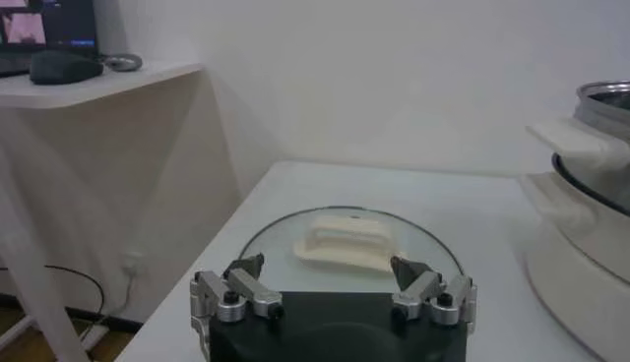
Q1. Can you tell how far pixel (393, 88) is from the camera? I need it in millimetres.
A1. 619

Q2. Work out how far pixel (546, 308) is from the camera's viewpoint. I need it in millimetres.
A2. 352

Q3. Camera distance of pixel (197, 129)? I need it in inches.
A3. 30.0

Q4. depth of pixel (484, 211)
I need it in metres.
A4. 0.525

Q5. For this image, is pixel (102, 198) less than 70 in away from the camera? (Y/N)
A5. Y.

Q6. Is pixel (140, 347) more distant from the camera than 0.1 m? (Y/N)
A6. Y.

